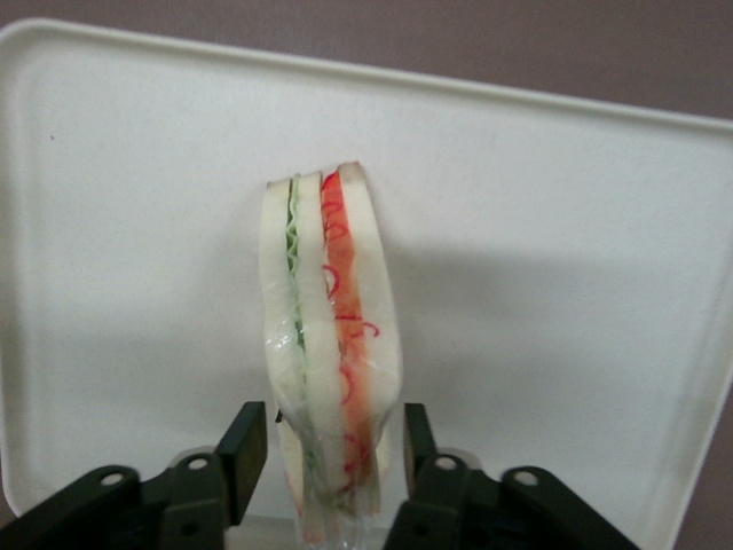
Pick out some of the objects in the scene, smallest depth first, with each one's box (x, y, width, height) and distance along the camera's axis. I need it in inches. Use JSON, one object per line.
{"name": "wrapped sandwich", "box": [260, 163, 141, 386], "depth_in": 5.9}
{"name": "white tray", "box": [0, 21, 733, 528], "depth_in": 8.9}

